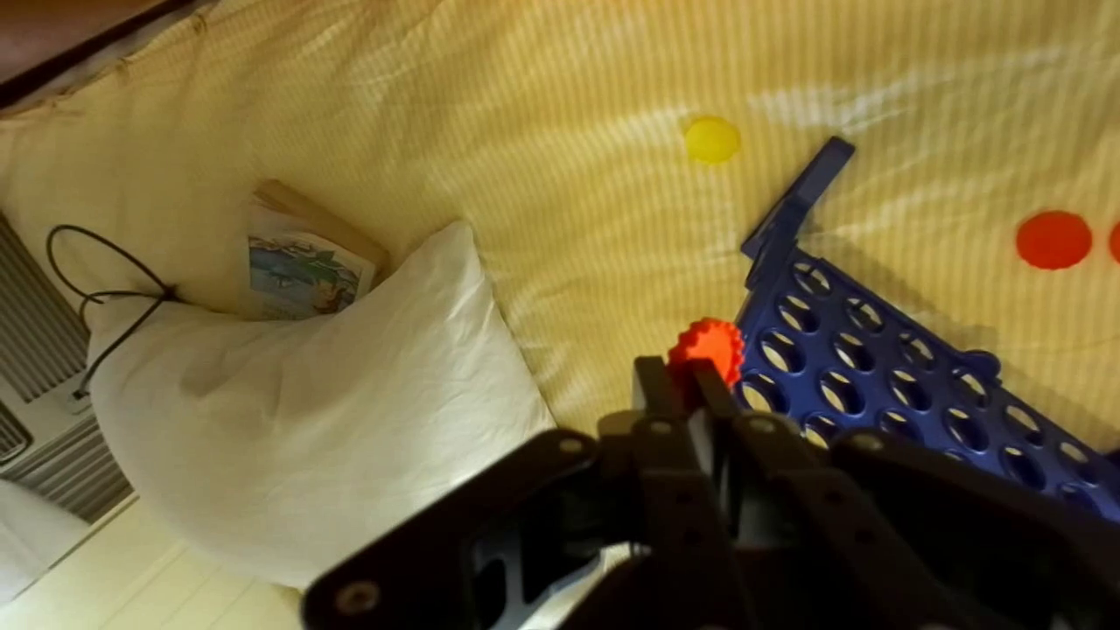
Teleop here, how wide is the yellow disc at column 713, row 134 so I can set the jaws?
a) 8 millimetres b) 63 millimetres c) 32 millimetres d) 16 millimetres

c) 32 millimetres

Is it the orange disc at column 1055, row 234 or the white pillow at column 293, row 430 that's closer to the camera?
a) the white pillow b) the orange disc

b) the orange disc

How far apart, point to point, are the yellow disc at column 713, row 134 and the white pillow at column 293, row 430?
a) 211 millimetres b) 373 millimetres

b) 373 millimetres

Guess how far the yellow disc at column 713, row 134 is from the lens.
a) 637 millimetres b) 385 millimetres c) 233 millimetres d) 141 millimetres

b) 385 millimetres

